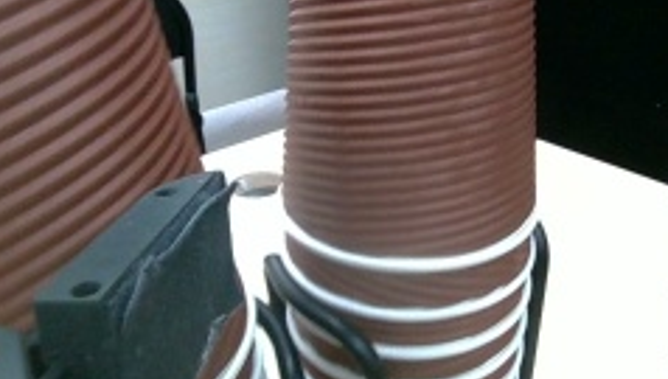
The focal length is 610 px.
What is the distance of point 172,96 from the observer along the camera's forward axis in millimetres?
133

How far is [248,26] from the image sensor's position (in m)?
1.758

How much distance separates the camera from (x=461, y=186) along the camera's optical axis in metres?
0.168

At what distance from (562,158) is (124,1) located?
0.501 meters

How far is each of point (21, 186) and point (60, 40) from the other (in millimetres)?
25

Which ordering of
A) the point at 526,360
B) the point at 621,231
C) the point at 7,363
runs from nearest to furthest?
the point at 7,363 < the point at 526,360 < the point at 621,231

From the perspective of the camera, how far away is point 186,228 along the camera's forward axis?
85mm

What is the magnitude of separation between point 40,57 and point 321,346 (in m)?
0.130

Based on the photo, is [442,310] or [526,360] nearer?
[442,310]

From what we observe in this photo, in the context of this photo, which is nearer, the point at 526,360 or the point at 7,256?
the point at 7,256

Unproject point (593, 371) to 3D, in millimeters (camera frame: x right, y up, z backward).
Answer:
(143, -100, -324)

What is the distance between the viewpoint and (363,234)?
17.7cm

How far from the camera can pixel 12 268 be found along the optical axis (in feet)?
0.358

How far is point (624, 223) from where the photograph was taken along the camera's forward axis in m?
0.450

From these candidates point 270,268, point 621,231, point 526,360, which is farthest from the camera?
point 621,231

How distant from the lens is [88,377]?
0.070m

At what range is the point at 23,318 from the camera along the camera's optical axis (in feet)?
0.316

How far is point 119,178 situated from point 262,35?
1.757m

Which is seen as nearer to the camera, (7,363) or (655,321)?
(7,363)

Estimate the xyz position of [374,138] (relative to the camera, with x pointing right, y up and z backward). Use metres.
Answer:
(0.011, 0.014, -0.166)

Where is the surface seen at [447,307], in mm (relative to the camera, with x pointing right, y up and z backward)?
(34, -35, -180)

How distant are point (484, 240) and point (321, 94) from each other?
63 mm

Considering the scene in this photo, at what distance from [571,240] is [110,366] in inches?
16.37
